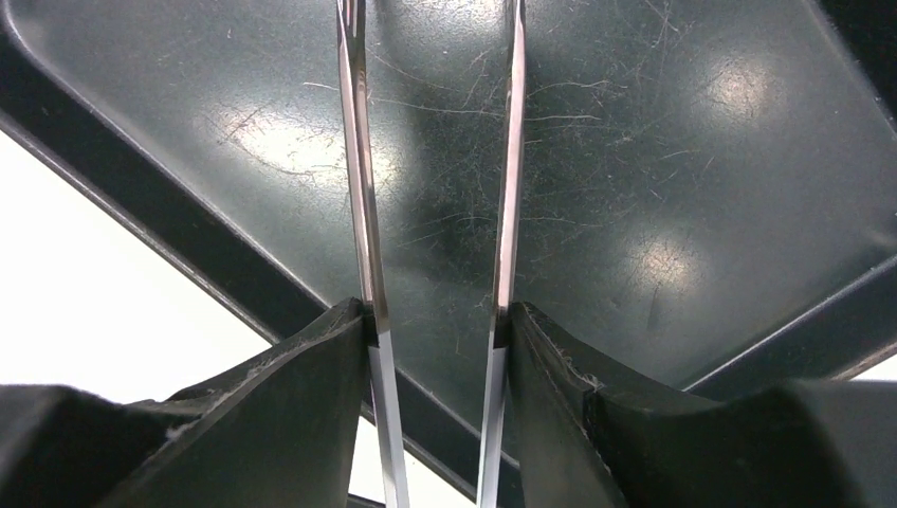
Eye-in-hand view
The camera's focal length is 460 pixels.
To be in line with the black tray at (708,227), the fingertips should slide 11 centimetres right.
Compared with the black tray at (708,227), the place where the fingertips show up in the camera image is lower.
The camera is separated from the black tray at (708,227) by 18 centimetres.
